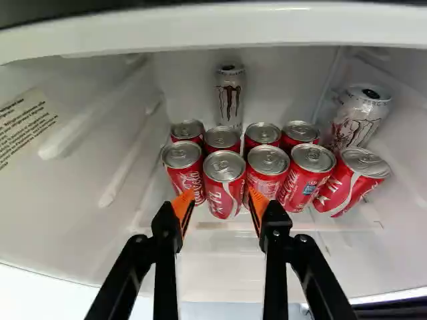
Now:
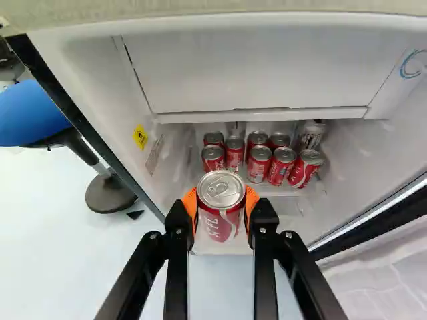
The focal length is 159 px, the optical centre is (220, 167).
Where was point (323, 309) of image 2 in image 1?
on the gripper
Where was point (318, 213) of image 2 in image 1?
[364, 257]
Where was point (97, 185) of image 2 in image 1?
hidden
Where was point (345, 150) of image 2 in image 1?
out of view
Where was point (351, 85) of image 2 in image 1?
out of view
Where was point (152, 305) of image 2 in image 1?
out of view
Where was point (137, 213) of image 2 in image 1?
hidden
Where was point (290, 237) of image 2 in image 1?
on the gripper
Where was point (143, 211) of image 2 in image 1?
hidden
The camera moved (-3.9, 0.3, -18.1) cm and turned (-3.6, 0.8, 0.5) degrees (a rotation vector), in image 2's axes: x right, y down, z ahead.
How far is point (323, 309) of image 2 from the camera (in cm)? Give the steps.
Match in image 1: it moves with the camera, so can't triangulate
Estimated depth ≈ 7.7 cm
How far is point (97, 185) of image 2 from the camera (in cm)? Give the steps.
Match in image 1: hidden, so can't triangulate
Estimated depth ≈ 82.0 cm
